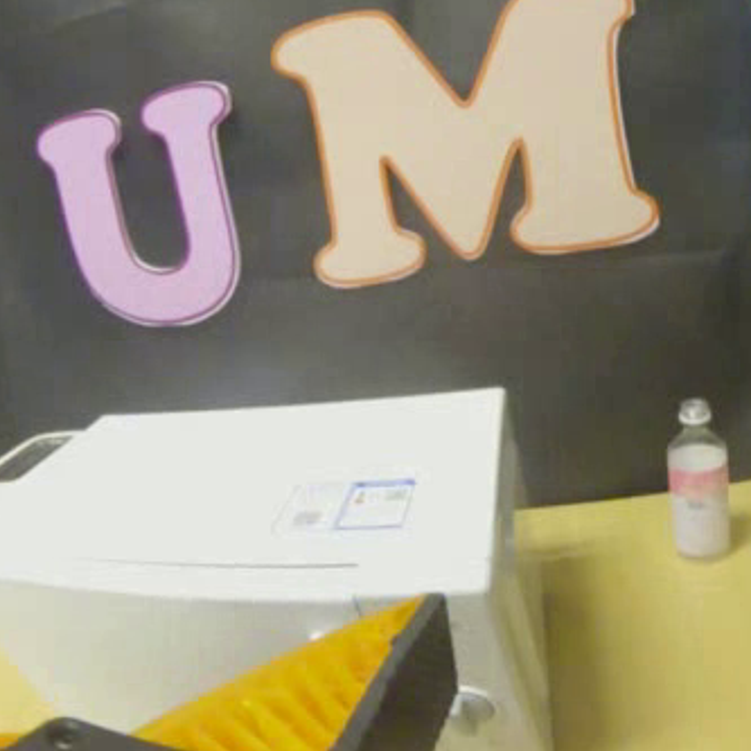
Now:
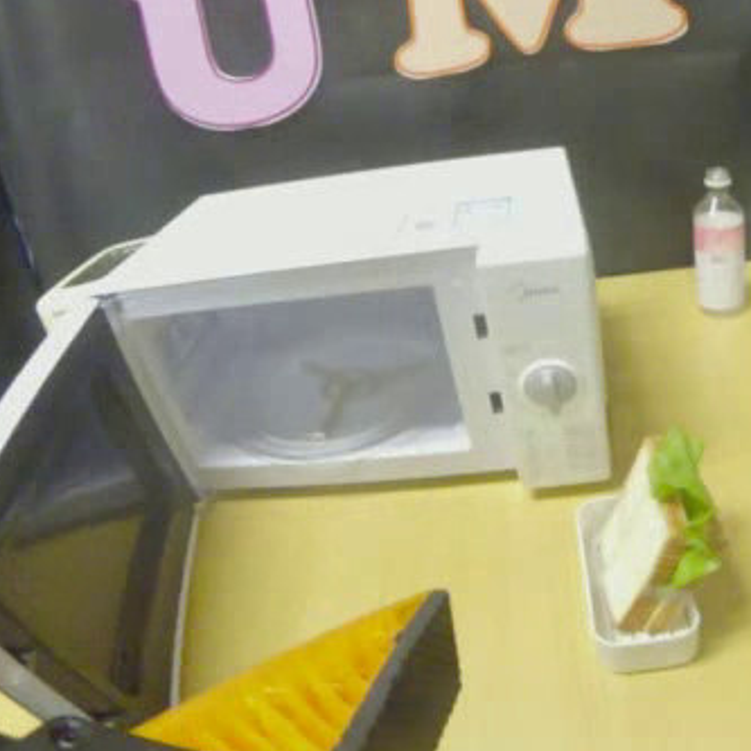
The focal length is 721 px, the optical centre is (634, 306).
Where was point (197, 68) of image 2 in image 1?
[114, 252]
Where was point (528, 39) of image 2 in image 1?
[468, 241]
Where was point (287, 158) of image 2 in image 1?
[212, 363]
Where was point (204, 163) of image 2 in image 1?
[130, 359]
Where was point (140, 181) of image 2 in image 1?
[70, 368]
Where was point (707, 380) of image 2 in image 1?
[678, 641]
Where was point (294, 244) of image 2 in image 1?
[168, 523]
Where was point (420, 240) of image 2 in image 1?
[297, 543]
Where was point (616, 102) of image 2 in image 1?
[580, 309]
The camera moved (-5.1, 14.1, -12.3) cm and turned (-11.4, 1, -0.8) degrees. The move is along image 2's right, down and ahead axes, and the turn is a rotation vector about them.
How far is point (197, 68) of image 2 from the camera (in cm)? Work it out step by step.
Same point in image 1: (114, 252)
Lens distortion: too large to triangulate
Depth by eye ≈ 77.2 cm
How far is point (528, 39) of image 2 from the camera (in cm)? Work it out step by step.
Same point in image 1: (468, 241)
Lens distortion: too large to triangulate
Depth by eye ≈ 80.2 cm
